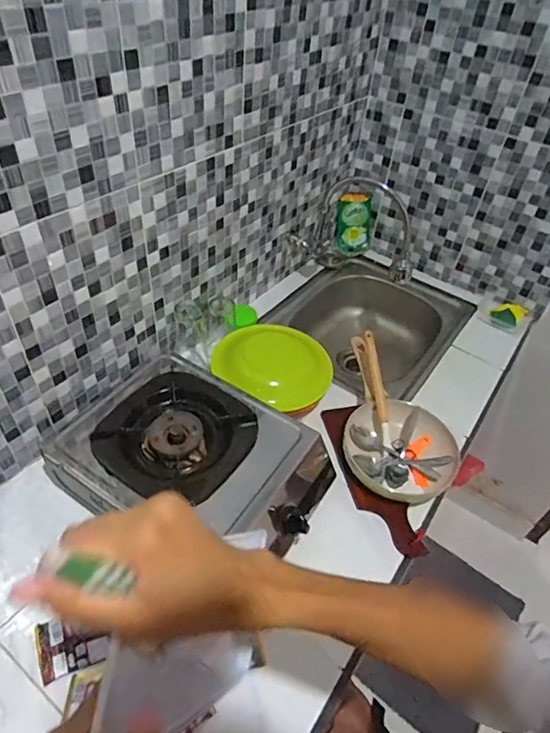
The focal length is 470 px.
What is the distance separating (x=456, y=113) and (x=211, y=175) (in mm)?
591

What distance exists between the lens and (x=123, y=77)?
0.609 m

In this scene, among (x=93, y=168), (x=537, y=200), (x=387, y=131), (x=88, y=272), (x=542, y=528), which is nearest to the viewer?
(x=93, y=168)

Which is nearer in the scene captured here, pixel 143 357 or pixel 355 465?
pixel 355 465

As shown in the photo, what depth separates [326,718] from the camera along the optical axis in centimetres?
60.4

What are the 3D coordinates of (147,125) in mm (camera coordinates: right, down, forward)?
(-182, -345, 677)

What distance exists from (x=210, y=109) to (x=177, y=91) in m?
0.078

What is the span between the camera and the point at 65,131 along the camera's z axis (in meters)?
0.584

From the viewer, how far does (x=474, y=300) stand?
1269 millimetres

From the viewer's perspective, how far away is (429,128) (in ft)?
3.588

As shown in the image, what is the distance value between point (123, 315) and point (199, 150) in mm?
305

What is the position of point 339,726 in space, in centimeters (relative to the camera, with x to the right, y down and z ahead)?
(8.4, 47.2, 62.0)

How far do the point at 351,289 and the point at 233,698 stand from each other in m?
1.001

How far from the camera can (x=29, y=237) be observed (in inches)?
24.08

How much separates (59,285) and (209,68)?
394 mm

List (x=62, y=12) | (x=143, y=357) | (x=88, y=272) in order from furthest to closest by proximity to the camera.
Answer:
(x=143, y=357), (x=88, y=272), (x=62, y=12)

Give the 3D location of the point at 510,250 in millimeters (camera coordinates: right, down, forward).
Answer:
(571, -280, 1147)

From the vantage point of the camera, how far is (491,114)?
0.999 metres

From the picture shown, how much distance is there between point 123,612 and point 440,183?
116.5 centimetres

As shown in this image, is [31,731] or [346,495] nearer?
[31,731]

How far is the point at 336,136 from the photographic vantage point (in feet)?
3.643

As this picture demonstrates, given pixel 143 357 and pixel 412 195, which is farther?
pixel 412 195

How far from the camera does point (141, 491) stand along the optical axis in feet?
2.195
